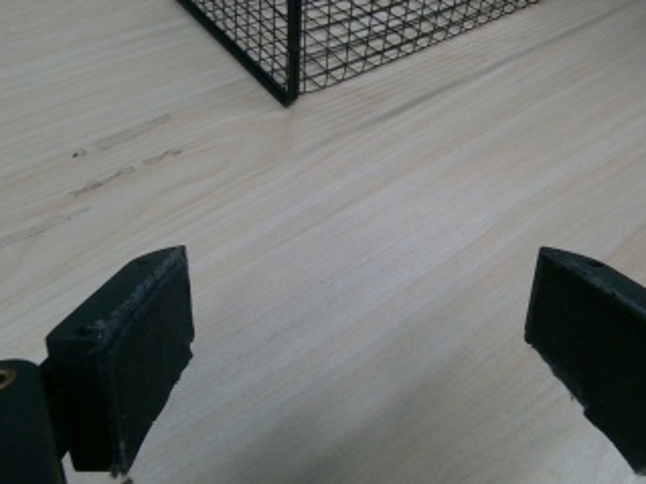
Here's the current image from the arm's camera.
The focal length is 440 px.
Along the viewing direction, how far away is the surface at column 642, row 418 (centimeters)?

Its depth is about 7 centimeters.

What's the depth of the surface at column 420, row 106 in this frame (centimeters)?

That's 24 centimeters.

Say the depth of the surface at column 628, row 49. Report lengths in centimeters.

Maybe 28 centimeters.

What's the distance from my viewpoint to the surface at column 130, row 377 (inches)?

Depth: 3 inches.

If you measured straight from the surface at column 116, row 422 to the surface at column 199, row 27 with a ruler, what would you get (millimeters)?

About 270 millimeters.

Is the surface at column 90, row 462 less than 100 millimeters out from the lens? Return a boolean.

true

